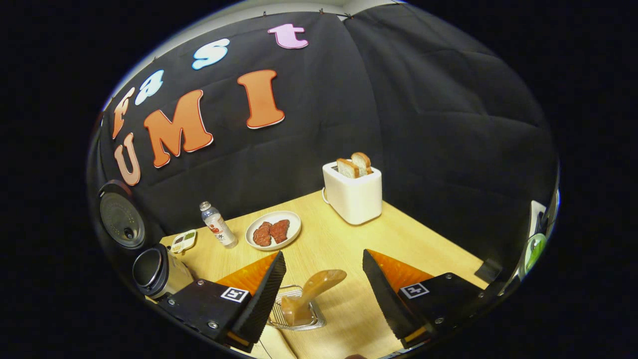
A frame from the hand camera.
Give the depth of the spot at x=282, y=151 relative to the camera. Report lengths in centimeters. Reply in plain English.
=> 67.1 cm.
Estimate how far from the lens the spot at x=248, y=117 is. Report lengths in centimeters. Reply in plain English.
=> Estimated at 56.4 cm.
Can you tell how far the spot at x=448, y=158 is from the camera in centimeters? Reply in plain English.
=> Somewhere near 48.5 cm.
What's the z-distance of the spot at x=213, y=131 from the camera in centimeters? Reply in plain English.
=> About 52.6 cm.
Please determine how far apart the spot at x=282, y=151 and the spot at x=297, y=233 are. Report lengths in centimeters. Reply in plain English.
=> 40.0 cm
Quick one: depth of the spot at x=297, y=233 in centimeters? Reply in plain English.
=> 46.2 cm from the camera.
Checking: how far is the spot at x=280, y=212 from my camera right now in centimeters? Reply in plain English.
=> Close to 58.3 cm.
